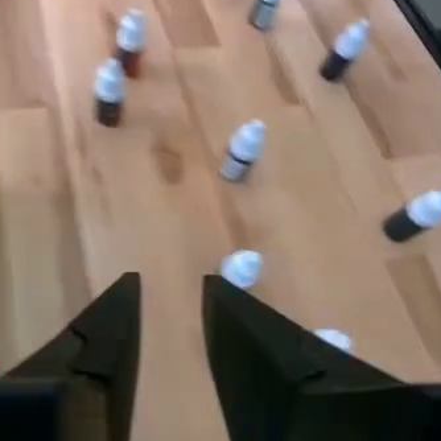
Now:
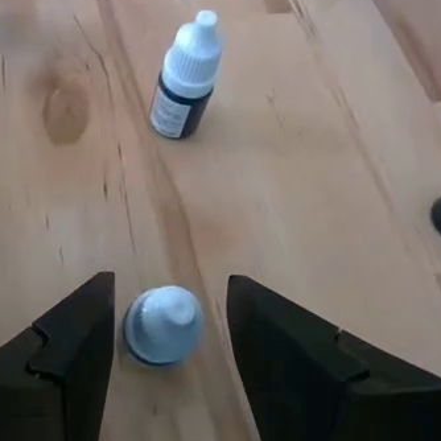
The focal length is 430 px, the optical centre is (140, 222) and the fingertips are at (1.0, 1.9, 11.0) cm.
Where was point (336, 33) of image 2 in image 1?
[327, 117]
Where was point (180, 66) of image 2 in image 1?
[241, 144]
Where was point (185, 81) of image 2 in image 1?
[244, 152]
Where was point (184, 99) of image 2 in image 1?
[242, 162]
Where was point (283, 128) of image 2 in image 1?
[297, 176]
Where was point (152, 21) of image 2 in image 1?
[219, 116]
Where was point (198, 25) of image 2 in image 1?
[253, 127]
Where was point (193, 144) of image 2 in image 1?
[244, 185]
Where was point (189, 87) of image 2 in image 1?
[246, 155]
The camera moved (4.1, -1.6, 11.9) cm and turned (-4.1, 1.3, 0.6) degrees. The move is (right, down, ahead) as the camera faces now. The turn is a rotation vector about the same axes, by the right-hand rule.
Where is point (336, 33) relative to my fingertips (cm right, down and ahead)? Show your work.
Match in image 1: (327, 117)
Lens distortion: small
With the camera's turn undone = (327, 117) rotated by (4.1, -1.3, -0.6) degrees = (318, 83)
Parallax in y = 83 - 33 = 50 px
Pixels from centre = 83 - 222 = -139 px
Depth = (focal length * move down - pixels from centre * move ahead) / parallax = (430 * (-1.6) - (-139) * 11.9) / 50 = (-688 - (-1654.1)) / 50 = 966.1 / 50 = 19.3 cm
Right of the camera ~ 8.9 cm
Down from the camera ~ -8.5 cm
From the fingertips = (right, down, depth) - fingertips = (8.9, -8.5, 19.3) - (1.0, 1.9, 11.0) = (7.9, -10.4, 8.3) cm
Between the fingers? no
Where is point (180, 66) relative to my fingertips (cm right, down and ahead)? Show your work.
Match in image 1: (241, 144)
Lens distortion: small
With the camera's turn undone = (241, 144) rotated by (4.1, -1.3, -0.6) degrees = (231, 111)
Parallax in x = 231 - 180 = 51 px
Pixels from centre = 231 - 140 = 91 px
Depth = (focal length * move right - pixels from centre * move ahead) / parallax = (430 * 4.1 - 91 * 11.9) / 51 = (1763 - 1082.9) / 51 = 680.1 / 51 = 13.3 cm
Right of the camera = (x - centre x) * depth / focal length = (180 - 140) * 13.3 / 430 = 1.2 cm
Down from the camera = (y - centre y) * depth / focal length = (66 - 222) * 13.3 / 430 = -4.8 cm
From the fingertips = (right, down, depth) - fingertips = (1.2, -4.8, 13.3) - (1.0, 1.9, 11.0) = (0.2, -6.7, 2.3) cm
Between the fingers? no
